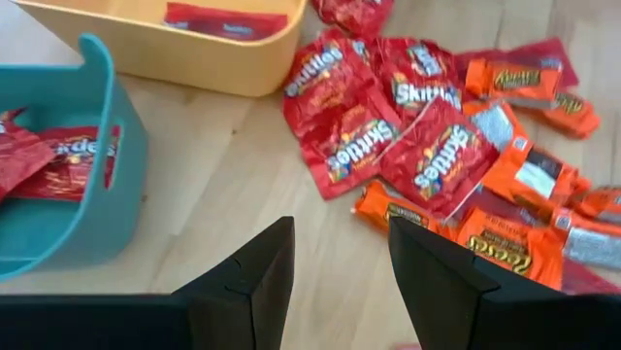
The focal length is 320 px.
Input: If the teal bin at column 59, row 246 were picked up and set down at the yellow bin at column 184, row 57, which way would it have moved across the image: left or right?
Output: right
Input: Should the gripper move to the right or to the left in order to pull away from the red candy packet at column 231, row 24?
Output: right
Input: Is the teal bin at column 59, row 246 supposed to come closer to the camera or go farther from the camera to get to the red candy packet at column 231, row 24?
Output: farther
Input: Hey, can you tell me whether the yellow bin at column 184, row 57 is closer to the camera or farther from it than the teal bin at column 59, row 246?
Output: farther
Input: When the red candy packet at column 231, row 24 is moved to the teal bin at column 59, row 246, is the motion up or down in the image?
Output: down
